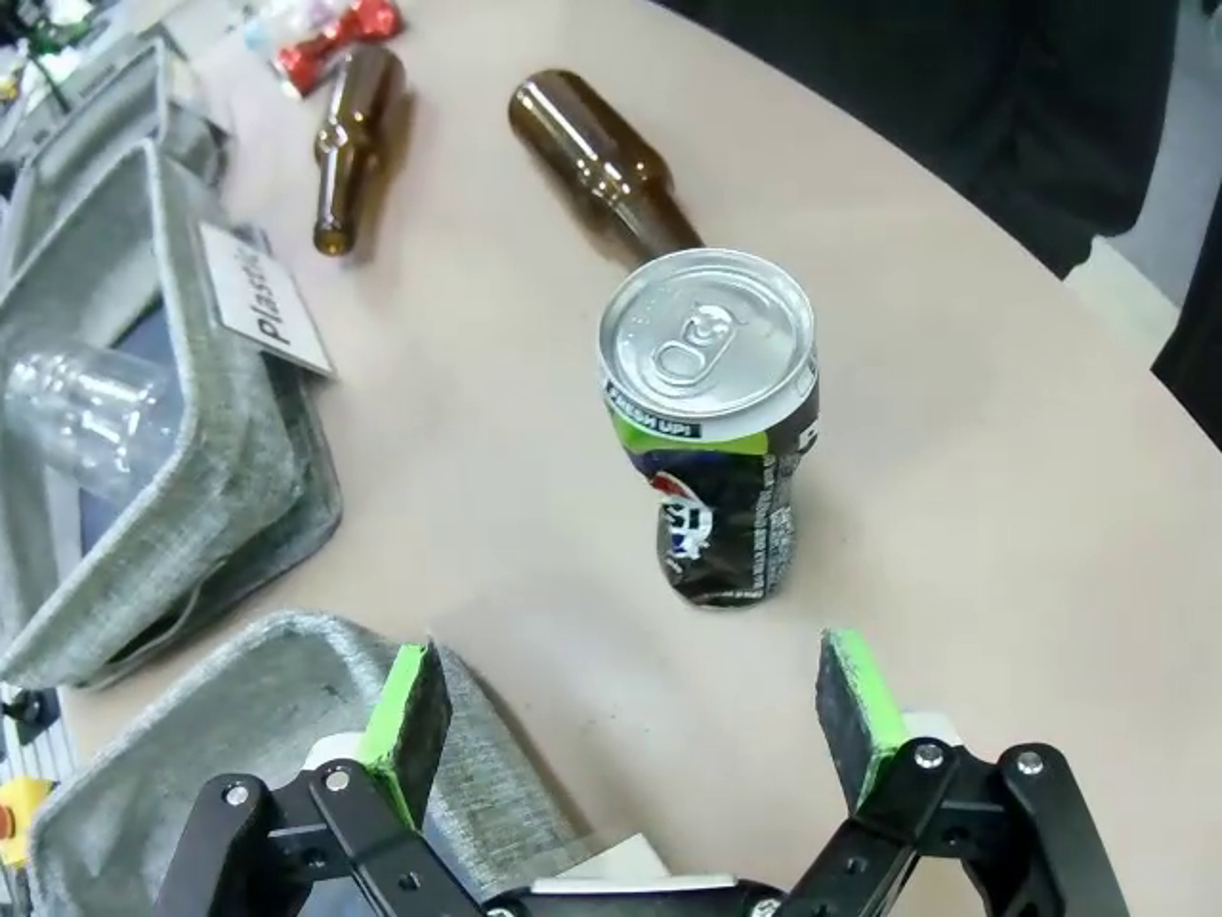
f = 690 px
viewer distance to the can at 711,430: 6.2 in
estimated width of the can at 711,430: 1.9 in
